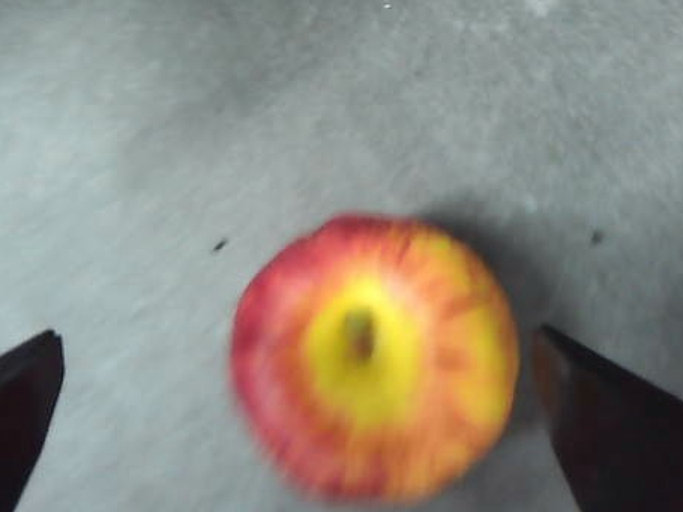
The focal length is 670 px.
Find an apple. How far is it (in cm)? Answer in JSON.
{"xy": [373, 361], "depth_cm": 15.7}
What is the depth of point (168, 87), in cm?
25.4
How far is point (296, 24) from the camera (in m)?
0.246
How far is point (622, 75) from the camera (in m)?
0.214
